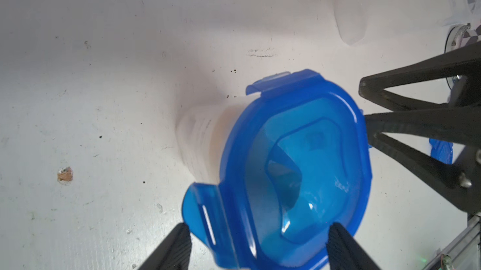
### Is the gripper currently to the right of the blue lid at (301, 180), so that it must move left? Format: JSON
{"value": false}

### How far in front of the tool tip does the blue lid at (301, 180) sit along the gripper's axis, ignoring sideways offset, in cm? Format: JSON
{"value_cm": 1.6}

